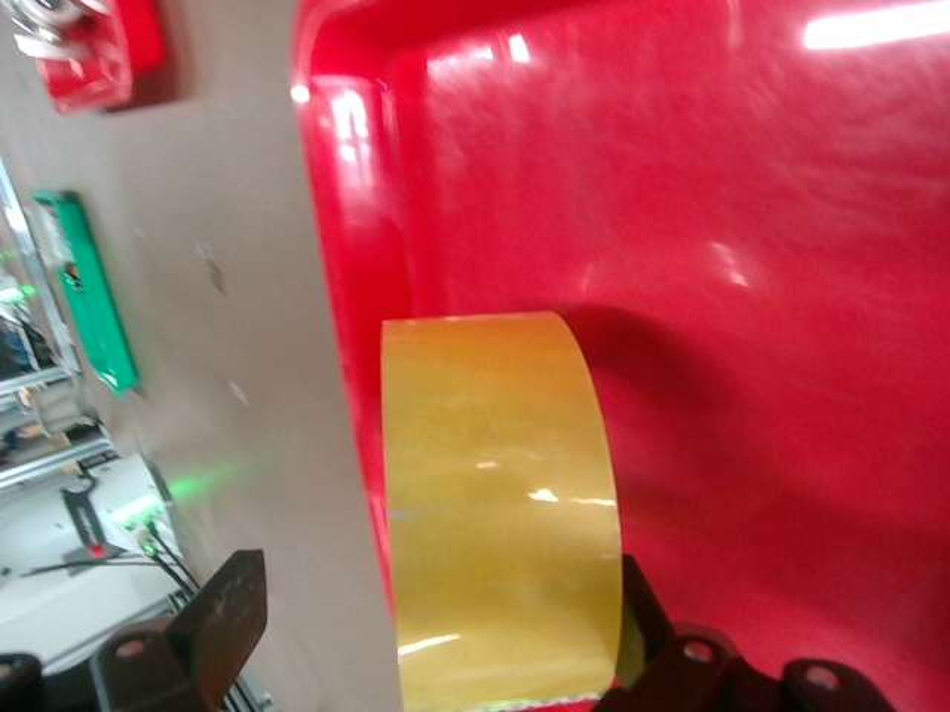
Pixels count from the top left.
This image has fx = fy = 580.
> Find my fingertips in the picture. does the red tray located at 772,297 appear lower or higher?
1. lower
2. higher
2. higher
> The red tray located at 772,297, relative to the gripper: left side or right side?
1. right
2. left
1. right
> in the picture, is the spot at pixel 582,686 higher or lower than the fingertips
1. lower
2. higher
1. lower
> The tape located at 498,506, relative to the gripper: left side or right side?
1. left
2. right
2. right
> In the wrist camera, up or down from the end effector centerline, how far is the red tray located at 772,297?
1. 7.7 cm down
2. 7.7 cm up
2. 7.7 cm up
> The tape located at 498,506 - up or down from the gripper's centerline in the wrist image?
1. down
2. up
2. up
